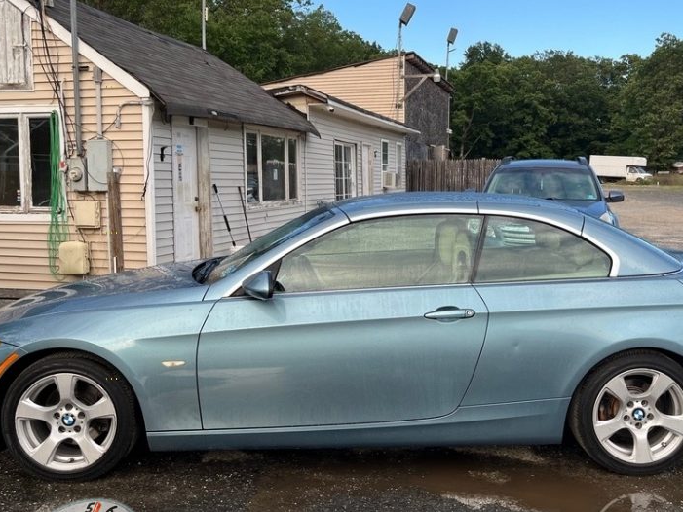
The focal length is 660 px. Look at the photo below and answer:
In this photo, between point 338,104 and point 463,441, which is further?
point 338,104

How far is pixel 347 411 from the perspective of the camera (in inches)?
132

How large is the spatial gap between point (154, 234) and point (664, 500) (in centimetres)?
679

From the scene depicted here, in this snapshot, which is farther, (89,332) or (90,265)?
(90,265)

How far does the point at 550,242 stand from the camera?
3.51 meters

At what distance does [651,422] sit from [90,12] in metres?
9.89

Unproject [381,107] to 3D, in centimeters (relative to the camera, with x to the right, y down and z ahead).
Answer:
(156, -578, 2560)

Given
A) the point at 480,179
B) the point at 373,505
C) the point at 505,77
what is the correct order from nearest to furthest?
the point at 373,505, the point at 480,179, the point at 505,77

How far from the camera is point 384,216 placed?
11.8 feet

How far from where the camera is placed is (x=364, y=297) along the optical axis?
3373 millimetres

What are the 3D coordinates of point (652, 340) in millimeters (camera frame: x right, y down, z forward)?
(1576, 427, 3289)

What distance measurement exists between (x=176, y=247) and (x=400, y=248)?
19.9 ft

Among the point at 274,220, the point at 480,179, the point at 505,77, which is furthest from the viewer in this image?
the point at 505,77

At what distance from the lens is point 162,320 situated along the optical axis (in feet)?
11.1

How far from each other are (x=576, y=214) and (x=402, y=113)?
22429mm

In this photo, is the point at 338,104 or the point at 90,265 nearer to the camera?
the point at 90,265

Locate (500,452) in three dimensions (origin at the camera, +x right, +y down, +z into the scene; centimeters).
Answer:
(92, 114, 382)

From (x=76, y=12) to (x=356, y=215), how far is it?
24.0ft

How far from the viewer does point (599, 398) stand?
3363mm

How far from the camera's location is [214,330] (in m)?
3.34

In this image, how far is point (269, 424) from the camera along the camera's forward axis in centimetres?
337

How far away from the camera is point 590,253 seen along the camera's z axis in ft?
11.5

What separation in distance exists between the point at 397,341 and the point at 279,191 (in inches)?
365
